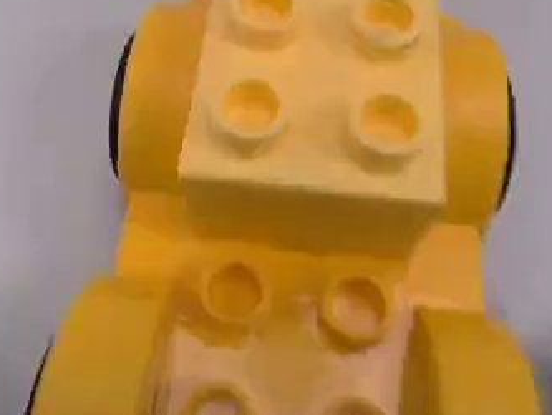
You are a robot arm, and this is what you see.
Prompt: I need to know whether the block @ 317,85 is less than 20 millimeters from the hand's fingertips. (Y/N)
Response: N

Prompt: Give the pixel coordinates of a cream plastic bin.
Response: not in view

